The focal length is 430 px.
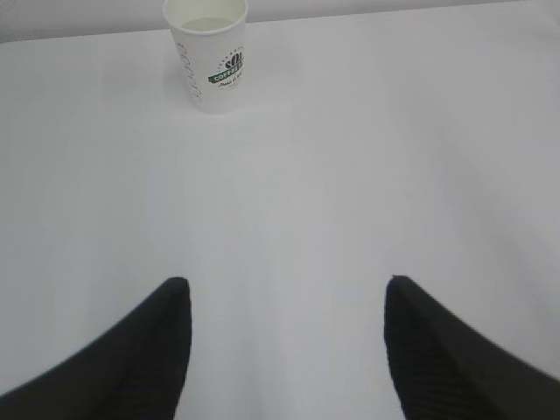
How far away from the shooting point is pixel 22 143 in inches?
18.90

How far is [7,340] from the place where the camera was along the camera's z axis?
1.135 ft

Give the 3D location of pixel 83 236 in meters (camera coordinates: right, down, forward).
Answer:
(-0.184, 0.038, 0.406)

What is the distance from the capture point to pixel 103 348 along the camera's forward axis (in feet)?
0.264

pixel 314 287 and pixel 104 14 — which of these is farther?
pixel 104 14

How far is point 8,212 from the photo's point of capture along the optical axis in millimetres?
423

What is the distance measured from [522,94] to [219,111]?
1.240 feet

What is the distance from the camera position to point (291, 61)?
0.581 m

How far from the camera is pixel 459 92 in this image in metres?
0.544

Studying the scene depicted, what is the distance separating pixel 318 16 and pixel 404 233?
0.416 meters

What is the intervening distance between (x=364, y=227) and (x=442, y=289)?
0.287ft

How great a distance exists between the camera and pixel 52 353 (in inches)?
13.41

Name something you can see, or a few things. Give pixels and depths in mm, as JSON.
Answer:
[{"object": "paper cup", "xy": [209, 55], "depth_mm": 439}]

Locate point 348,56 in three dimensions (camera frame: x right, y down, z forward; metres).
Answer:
(0.094, -0.190, 0.589)

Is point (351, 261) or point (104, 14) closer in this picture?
point (351, 261)

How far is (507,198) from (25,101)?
0.556m

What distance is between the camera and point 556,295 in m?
0.377
